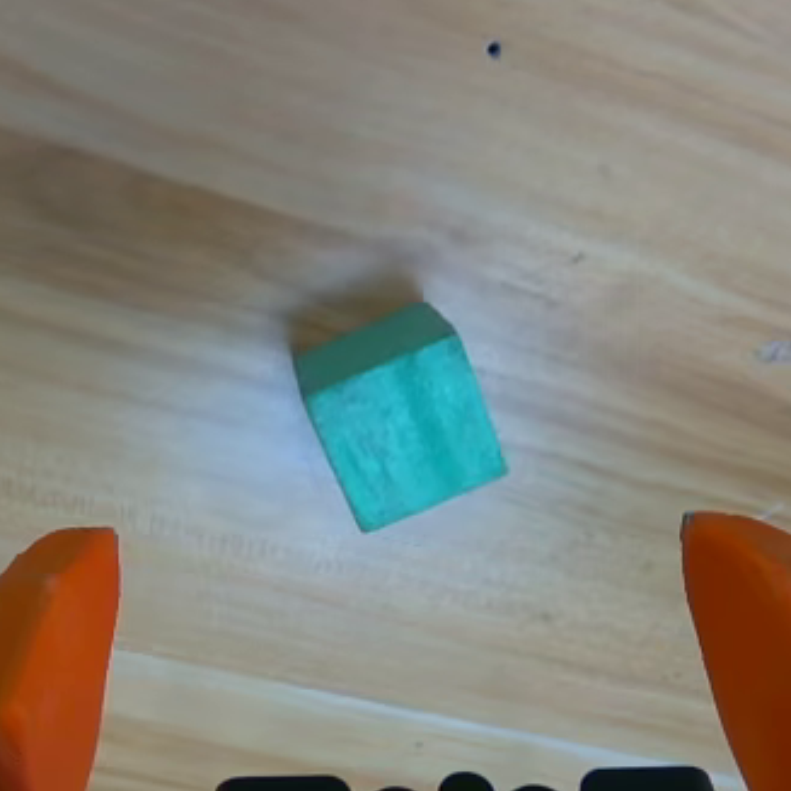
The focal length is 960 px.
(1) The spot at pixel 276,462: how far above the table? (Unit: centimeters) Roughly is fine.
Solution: about 0cm
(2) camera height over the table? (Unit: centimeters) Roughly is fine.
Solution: about 26cm
